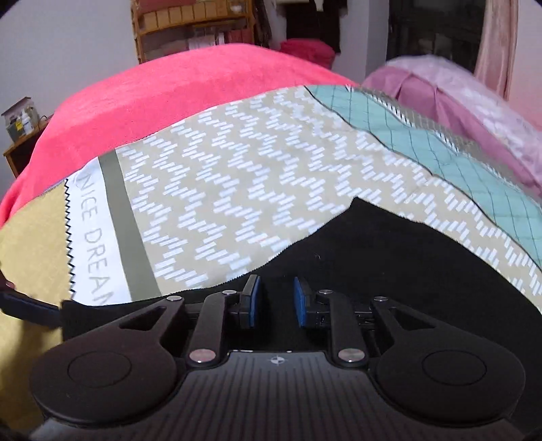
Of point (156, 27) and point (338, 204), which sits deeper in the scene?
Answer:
point (156, 27)
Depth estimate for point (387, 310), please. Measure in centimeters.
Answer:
8.0
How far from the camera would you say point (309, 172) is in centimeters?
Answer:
16.4
